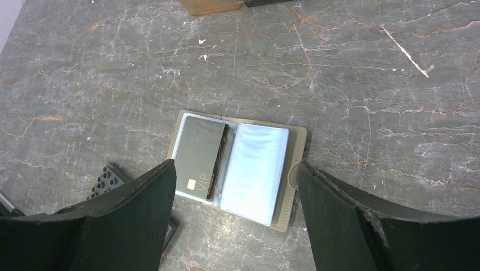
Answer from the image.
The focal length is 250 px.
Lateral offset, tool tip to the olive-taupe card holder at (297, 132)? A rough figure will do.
Best guess: 6cm right.
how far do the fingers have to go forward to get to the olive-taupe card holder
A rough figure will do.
Around 8cm to go.
